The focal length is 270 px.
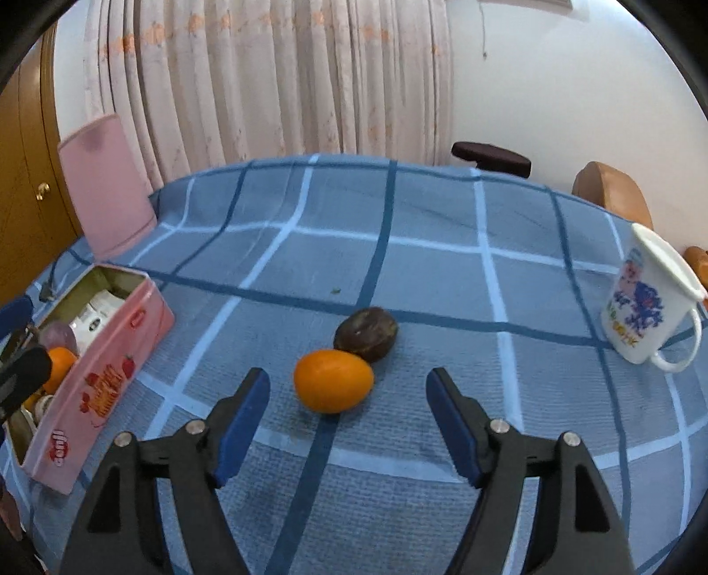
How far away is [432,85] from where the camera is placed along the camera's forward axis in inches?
58.97

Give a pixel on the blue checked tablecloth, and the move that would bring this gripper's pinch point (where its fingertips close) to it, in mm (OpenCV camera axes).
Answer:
(398, 248), offset (50, -89, 125)

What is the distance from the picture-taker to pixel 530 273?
21.7 centimetres

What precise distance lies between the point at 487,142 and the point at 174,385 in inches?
102.39

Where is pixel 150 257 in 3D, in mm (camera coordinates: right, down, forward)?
(-259, -60, 287)

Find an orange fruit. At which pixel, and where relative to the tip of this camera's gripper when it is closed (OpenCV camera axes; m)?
(333, 387), offset (-0.007, 0.005, 0.000)

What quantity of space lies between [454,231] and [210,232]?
299mm

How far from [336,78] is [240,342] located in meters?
1.462

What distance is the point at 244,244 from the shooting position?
0.279 metres

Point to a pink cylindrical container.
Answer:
(106, 186)

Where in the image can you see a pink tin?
(95, 385)

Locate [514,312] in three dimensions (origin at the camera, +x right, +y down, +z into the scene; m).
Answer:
(0.133, 0.007, 0.184)

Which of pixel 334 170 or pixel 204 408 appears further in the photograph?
pixel 334 170

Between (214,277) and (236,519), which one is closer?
(236,519)

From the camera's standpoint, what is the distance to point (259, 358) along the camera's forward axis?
172mm

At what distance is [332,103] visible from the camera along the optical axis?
3.548ft

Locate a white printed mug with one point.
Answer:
(646, 305)

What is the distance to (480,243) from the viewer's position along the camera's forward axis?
0.251 meters

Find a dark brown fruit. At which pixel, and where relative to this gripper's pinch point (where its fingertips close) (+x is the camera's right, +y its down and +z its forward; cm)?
[366,334], offset (1.1, -1.9, 2.3)

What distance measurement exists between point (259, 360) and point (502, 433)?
14.8 cm

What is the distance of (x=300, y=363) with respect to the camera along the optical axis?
13.8cm

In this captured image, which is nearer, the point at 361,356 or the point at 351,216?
the point at 361,356

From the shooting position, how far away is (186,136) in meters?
0.770
